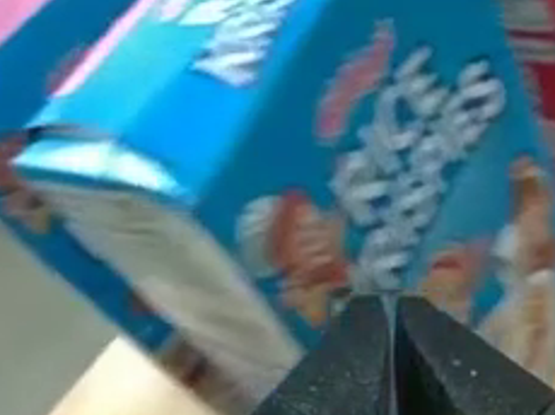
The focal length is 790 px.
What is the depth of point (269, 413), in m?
0.071
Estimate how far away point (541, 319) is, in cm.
17.4
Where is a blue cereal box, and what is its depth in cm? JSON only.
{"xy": [288, 158], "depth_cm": 10.6}
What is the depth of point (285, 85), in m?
0.103
